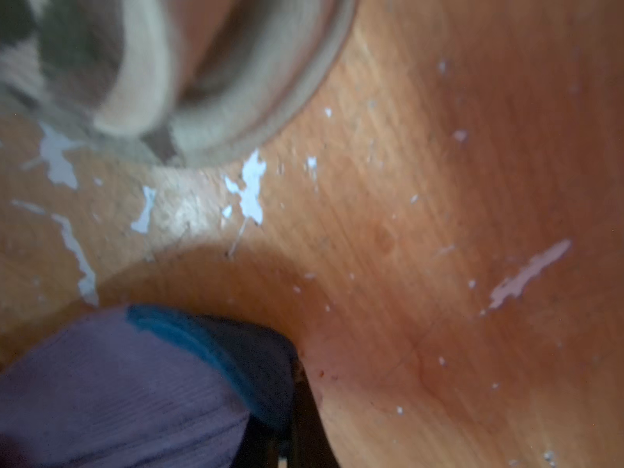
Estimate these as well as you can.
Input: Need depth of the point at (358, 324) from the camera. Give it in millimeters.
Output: That's 95 millimeters.
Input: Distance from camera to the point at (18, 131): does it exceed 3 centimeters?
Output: Yes.
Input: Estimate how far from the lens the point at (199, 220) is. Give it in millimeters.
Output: Maybe 76 millimeters.
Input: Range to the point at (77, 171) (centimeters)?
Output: Roughly 6.8 centimeters.
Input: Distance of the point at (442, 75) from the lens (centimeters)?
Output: Its depth is about 6.8 centimeters.
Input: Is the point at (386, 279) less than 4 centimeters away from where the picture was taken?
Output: No.
